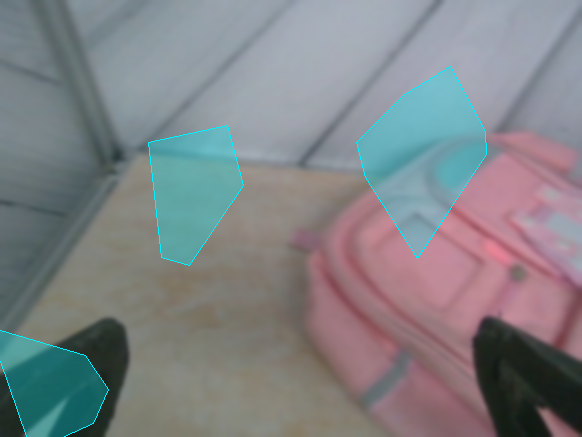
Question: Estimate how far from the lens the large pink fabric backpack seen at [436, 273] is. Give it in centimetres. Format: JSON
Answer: {"estimate_cm": 29.8}

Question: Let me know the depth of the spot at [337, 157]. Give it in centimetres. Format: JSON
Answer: {"estimate_cm": 49.3}

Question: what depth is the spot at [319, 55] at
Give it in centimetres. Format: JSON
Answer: {"estimate_cm": 41.5}

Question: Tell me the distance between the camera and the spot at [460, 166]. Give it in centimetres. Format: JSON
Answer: {"estimate_cm": 39.0}

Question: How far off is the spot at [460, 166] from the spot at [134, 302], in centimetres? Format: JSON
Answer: {"estimate_cm": 36.4}

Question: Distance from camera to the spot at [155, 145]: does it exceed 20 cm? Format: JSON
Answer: {"estimate": true}

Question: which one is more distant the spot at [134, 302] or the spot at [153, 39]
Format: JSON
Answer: {"estimate": "spot at [153, 39]"}

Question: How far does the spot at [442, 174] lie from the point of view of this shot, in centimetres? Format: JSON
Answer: {"estimate_cm": 38.0}

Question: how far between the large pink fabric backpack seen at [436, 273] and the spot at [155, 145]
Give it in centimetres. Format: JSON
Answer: {"estimate_cm": 39.9}

